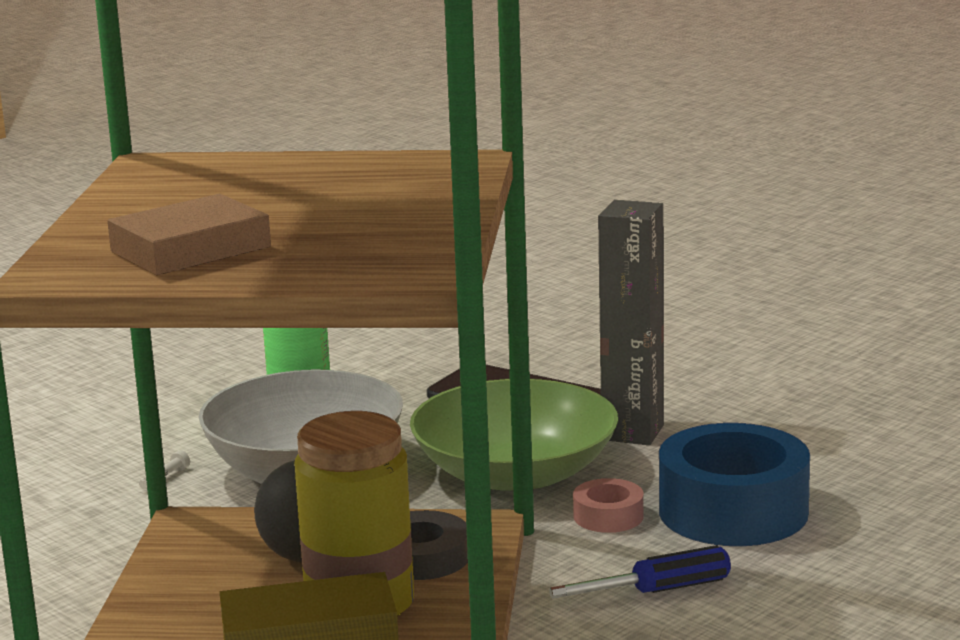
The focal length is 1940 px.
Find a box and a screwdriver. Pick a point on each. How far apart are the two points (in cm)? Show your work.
Box: at (632, 317), depth ≈ 151.4 cm
Screwdriver: at (661, 573), depth ≈ 131.3 cm
Gap across the image ≈ 17.4 cm
Depth gap = 151.4 - 131.3 = 20.1 cm
Distance = √(gap across the image² + depth gap²) = √(17.4² + 20.1²) = 26.6 cm
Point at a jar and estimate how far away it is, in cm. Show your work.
Location: (355, 500)
Edge pixels: (299, 517), (409, 511)
Span in the image = √((409 - 299)² + (517 - 511)²) = 110 px
True span ≈ 7.0 cm
Depth = focal length · true span / span in the image = 1940 · 7.0 / 110 = 123.5 cm
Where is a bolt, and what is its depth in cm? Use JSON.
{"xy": [175, 463], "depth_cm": 152.5}
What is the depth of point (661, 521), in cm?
142.3
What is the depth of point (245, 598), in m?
1.21
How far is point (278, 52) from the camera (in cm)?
292.9
